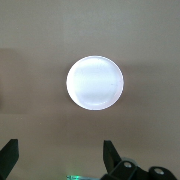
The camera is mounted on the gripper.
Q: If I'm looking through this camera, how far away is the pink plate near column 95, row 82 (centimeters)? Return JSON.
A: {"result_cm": 48.6}
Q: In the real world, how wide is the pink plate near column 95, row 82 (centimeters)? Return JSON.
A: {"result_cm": 18.5}
